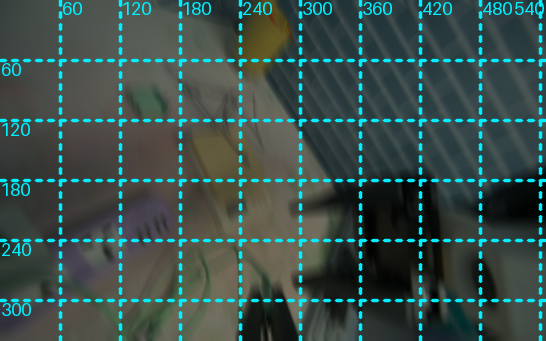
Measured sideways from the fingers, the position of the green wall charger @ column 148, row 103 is 18.8 centimeters to the left.
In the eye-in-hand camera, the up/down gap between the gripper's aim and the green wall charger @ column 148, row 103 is 5.6 centimeters up.
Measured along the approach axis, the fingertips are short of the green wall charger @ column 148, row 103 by 26.0 centimeters.
